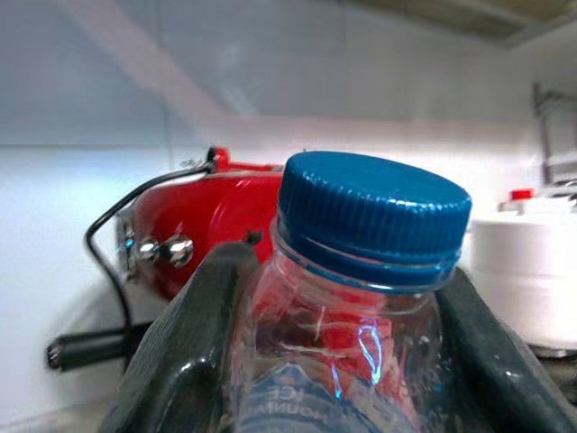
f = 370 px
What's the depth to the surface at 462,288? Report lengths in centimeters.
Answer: 6.8 cm
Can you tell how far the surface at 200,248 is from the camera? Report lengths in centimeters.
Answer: 23.0 cm
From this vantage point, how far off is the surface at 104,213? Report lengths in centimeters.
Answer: 38.6 cm
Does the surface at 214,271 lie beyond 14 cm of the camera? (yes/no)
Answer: No
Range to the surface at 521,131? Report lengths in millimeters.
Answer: 828 mm
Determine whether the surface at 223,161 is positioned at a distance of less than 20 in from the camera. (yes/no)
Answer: Yes
